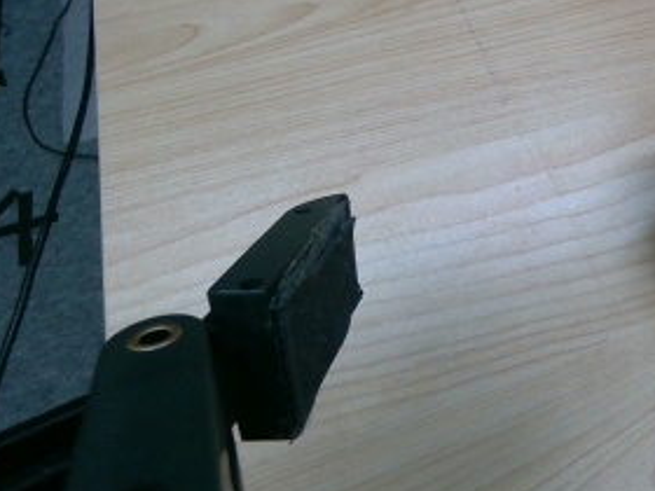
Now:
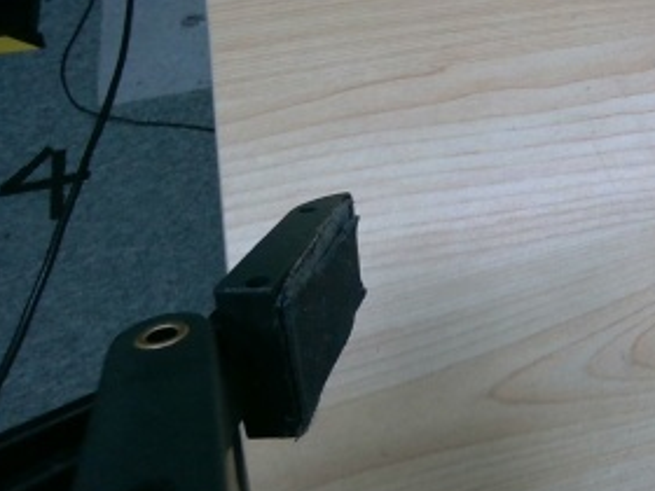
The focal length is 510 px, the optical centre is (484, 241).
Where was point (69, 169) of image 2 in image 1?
[36, 212]
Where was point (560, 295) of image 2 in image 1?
[484, 451]
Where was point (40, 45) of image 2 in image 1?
[1, 83]
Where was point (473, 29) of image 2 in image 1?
[393, 125]
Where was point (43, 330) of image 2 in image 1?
[16, 384]
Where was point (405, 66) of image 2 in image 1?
[317, 177]
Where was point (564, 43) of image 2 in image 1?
[494, 134]
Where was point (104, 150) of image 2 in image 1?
[72, 190]
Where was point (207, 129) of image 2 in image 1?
hidden
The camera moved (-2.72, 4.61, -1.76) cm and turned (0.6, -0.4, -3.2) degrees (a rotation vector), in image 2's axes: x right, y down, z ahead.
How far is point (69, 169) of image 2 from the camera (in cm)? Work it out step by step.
Match in image 1: (36, 212)
Lens distortion: small
Corrected for the turn = (36, 212) rotated by (-0.6, 0.4, 3.2) degrees = (45, 193)
Disparity in x = 45 - 69 = -24 px
Pixels from centre = 45 - 484 = -439 px
Depth = (focal length * move right - pixels from centre * move ahead) / disparity = (510 * (-2.72) - (-439) * (-1.76)) / (-24) = (-1387.2 - 772.64) / (-24) = -2159.84 / (-24) = 90.0 cm
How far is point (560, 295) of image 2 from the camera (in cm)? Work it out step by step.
Match in image 1: (484, 451)
Lens distortion: small
Corrected for the turn = (484, 451) rotated by (-0.6, 0.4, 3.2) degrees = (476, 457)
Disparity in y = 457 - 295 = 162 px
Pixels from centre = 457 - 241 = 216 px
Depth = (focal length * move down - pixels from centre * move ahead) / disparity = (510 * 4.61 - 216 * (-1.76)) / 162 = (2351.1 - (-380.16)) / 162 = 2731.26 / 162 = 16.9 cm
